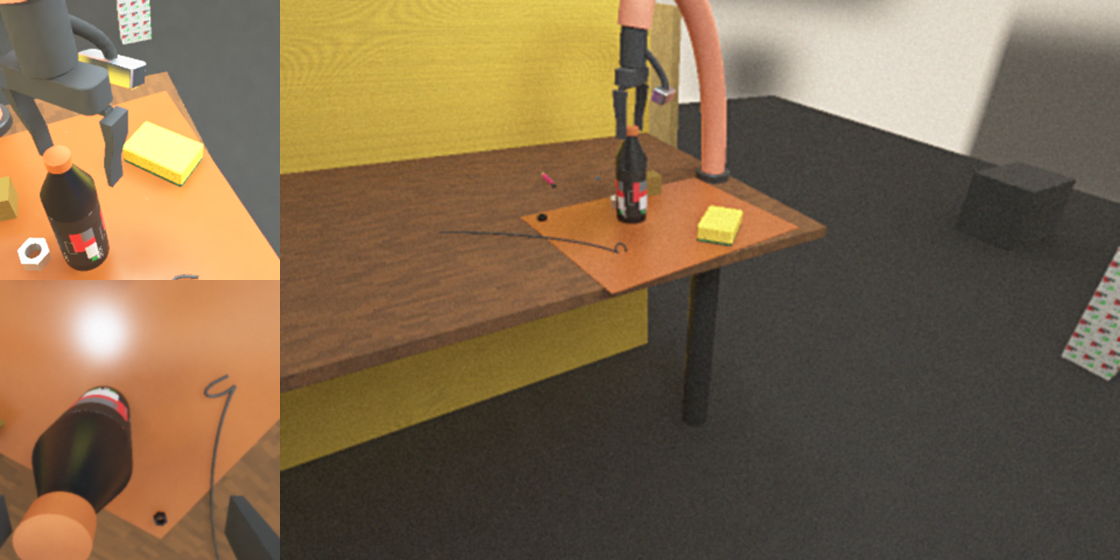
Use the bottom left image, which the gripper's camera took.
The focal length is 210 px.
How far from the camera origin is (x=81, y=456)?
107 mm

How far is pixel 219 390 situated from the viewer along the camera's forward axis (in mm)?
268

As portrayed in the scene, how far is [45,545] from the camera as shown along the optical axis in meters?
0.078

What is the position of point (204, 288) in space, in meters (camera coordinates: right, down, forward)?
(0.070, -0.142, 0.234)

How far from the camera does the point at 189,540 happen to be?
345 millimetres

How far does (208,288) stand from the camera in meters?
0.234

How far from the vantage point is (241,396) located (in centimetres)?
27.2

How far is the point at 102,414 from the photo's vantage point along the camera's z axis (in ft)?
0.468

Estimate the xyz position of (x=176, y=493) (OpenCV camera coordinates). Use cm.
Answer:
(5.7, 11.3, 31.2)

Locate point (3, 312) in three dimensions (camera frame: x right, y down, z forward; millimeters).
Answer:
(-146, -114, 229)

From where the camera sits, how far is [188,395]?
0.268 metres

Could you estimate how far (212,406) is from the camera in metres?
0.274
